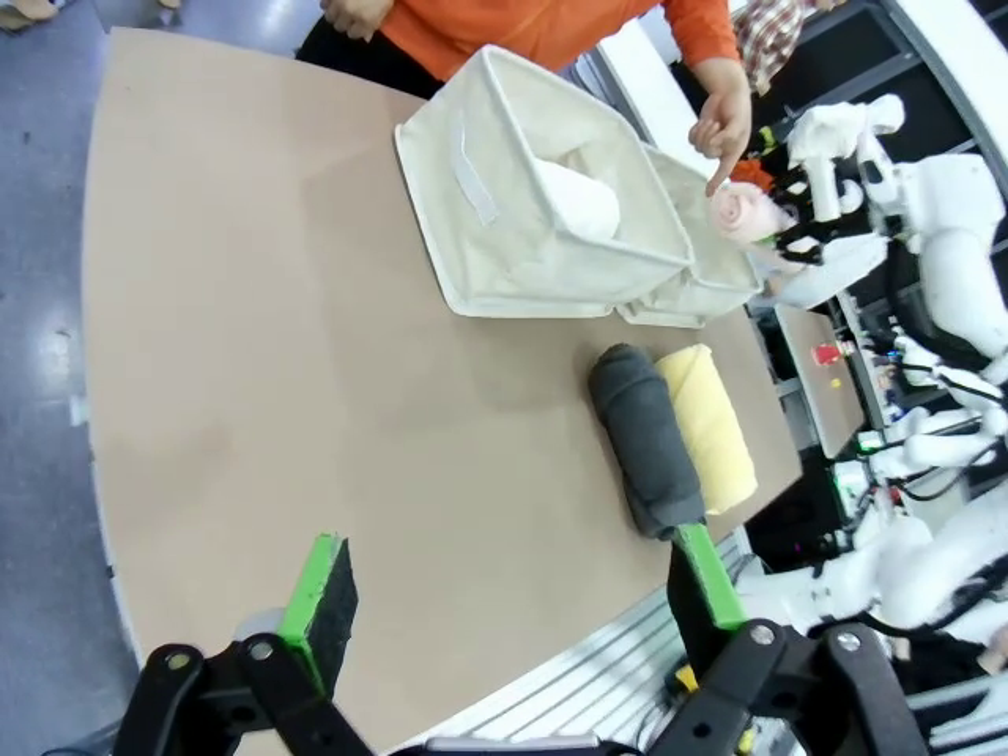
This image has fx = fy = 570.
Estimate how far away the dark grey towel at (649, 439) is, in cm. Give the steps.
Real span ≈ 6.9 cm
Edges: (615, 452), (677, 430)
Apparent span = √((677 − 615)² + (452 − 430)²) = 66 px
Depth = focal length × real span / apparent span = 570 × 6.9 / 66 = 59.6 cm
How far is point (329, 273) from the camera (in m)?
0.427
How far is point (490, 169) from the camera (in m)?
0.460
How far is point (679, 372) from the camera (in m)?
0.709
